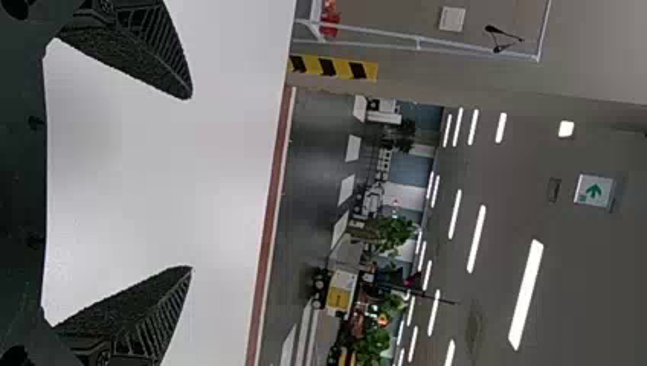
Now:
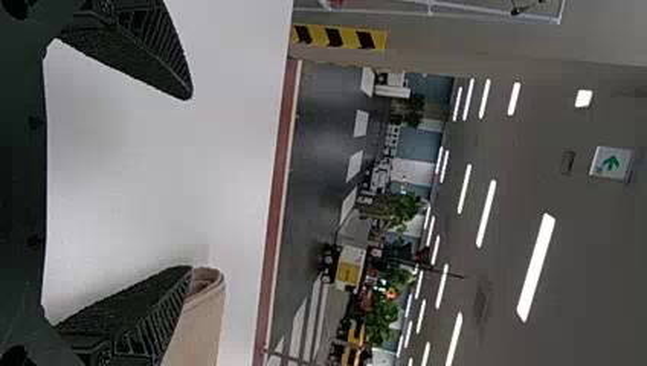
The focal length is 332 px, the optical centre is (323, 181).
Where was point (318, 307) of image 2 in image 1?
[308, 334]
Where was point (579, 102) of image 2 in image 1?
[562, 132]
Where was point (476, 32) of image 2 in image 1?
[462, 66]
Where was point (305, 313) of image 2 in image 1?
[295, 339]
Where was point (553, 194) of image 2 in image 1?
[541, 221]
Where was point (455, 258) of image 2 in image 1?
[447, 283]
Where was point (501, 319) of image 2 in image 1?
[493, 348]
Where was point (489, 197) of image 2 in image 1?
[479, 222]
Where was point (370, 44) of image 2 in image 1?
[362, 75]
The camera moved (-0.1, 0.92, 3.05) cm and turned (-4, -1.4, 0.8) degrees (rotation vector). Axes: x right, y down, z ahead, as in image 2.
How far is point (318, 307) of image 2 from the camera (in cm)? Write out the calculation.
Match in image 1: (308, 334)
Lens distortion: small
With the camera's turn undone = (308, 334) rotated by (4, 1.4, -0.8) degrees = (318, 307)
Parallax in x = 318 − 318 = 0 px, too small to triangulate
Estimated depth ≈ 598.3 cm
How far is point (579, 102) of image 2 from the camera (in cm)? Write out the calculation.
Match in image 1: (562, 132)
Lens distortion: small
With the camera's turn undone = (562, 132) rotated by (4, 1.4, -0.8) degrees = (577, 103)
Parallax in x = 577 − 579 = -2 px, too small to triangulate
Estimated depth ≈ 336.8 cm
